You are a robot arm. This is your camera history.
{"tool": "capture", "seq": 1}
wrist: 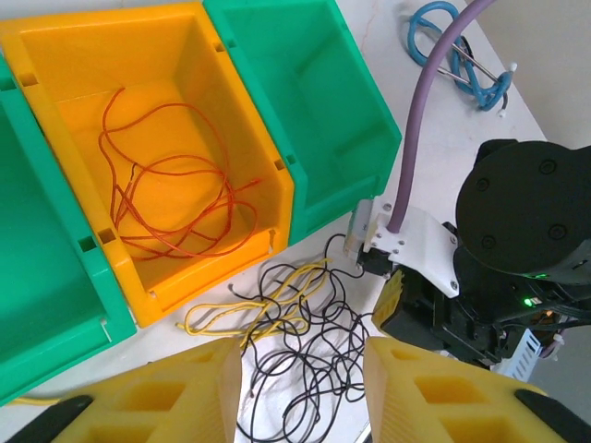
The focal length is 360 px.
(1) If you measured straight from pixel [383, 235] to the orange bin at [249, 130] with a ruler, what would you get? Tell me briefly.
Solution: Approximately 11.2 cm.
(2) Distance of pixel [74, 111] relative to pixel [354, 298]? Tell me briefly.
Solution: ~27.8 cm
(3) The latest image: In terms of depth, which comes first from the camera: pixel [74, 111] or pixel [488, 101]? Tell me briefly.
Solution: It's pixel [74, 111].
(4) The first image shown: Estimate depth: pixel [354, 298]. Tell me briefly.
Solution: That's 34.8 cm.
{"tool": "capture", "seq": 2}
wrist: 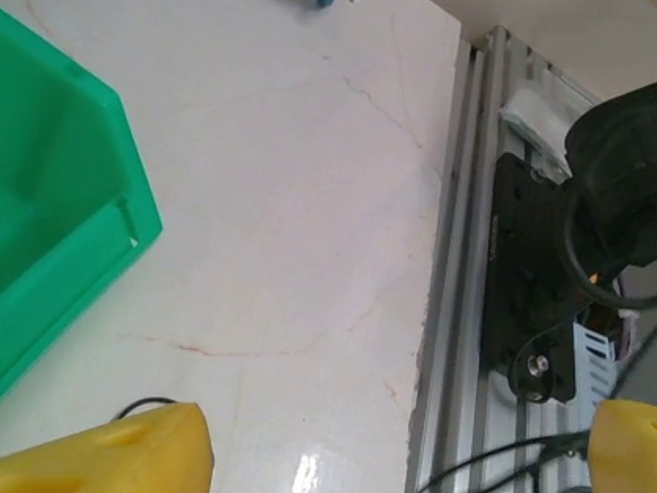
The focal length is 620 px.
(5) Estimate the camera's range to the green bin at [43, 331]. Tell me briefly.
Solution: That's 22.1 cm.
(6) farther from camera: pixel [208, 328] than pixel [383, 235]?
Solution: nope
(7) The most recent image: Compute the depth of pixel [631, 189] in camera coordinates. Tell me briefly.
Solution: It's about 31.8 cm away.
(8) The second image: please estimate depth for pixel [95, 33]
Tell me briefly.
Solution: That's 34.6 cm.
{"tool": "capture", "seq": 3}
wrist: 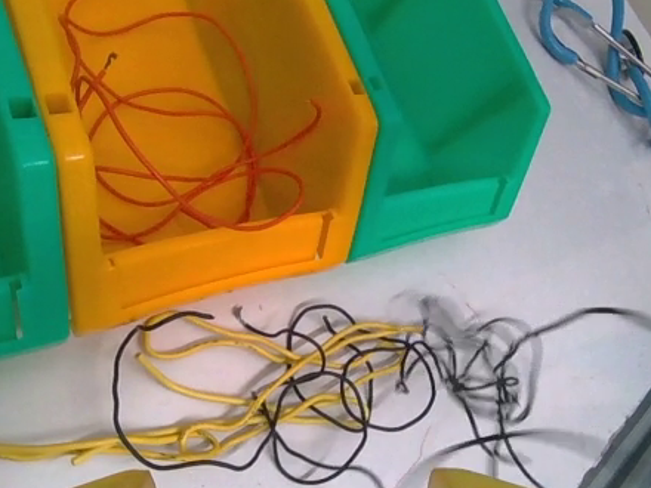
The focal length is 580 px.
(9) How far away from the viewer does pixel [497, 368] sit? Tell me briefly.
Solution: 33.1 cm, roughly.
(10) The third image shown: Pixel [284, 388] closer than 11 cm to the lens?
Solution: nope
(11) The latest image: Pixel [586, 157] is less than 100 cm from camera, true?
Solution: yep
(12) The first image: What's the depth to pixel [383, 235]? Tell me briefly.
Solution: About 23.2 cm.
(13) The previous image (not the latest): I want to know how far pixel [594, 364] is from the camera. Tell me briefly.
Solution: Its depth is about 41.7 cm.
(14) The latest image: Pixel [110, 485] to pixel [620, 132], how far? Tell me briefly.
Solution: Somewhere around 52.6 cm.
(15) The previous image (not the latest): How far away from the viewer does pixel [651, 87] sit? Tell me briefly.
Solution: About 33.6 cm from the camera.
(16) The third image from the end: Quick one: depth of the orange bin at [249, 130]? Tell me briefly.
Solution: Somewhere near 24.4 cm.
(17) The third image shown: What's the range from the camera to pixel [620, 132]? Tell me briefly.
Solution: I'd say 50.9 cm.
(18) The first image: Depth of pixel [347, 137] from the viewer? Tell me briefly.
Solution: Roughly 34.3 cm.
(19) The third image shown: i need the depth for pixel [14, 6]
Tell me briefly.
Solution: Around 16.5 cm.
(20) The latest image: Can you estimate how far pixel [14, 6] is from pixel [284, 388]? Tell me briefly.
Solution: Looks like 17.4 cm.
